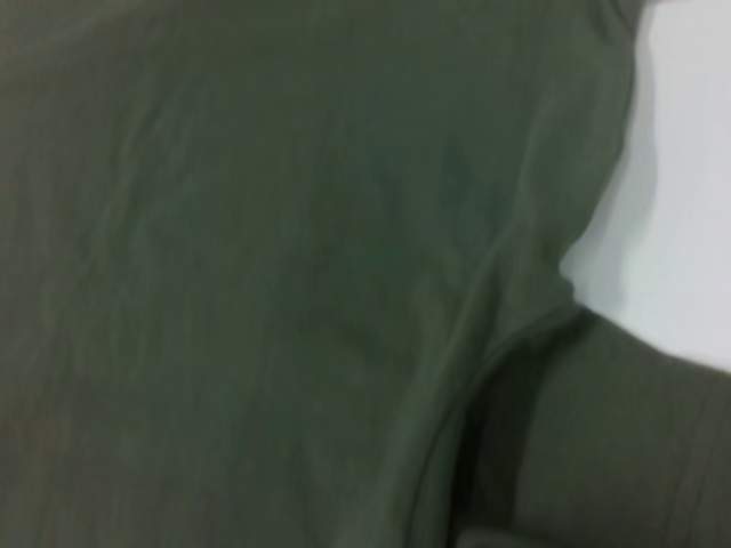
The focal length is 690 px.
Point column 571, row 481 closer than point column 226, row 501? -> yes
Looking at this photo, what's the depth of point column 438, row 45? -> around 32.6 cm
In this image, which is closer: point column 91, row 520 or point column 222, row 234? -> point column 91, row 520
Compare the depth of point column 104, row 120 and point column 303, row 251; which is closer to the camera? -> point column 303, row 251
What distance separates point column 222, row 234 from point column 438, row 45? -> around 13.4 cm
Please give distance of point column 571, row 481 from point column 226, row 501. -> around 12.3 cm
